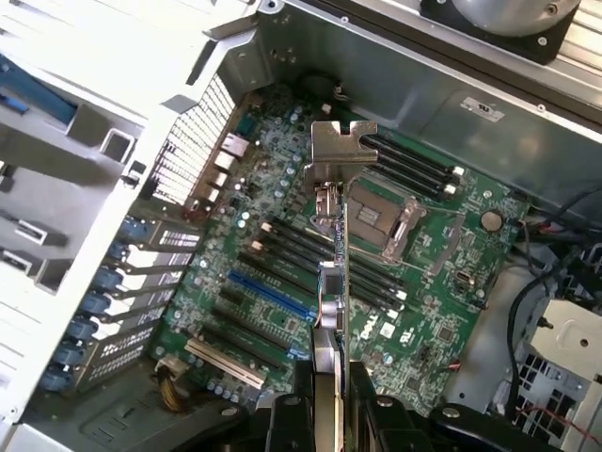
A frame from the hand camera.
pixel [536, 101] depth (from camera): 227 millimeters
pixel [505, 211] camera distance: 367 millimeters
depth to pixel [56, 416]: 250 millimeters
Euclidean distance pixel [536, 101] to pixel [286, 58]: 205 millimeters
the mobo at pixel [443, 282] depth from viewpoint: 365 millimeters
